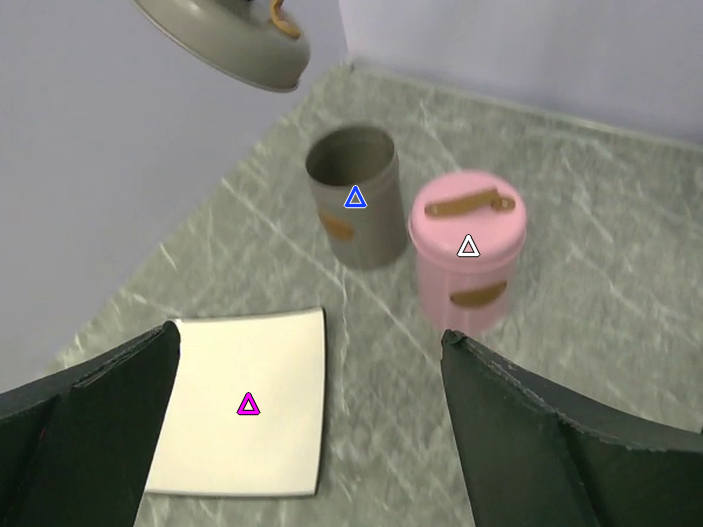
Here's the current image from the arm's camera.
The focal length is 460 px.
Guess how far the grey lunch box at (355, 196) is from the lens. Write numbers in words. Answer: forty-nine centimetres
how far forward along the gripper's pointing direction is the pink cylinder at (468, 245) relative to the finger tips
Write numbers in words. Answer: twenty centimetres
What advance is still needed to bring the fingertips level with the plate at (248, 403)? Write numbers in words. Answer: fifteen centimetres
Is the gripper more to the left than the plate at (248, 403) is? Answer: no
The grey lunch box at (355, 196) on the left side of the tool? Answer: no
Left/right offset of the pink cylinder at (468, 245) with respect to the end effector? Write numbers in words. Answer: thirteen centimetres right
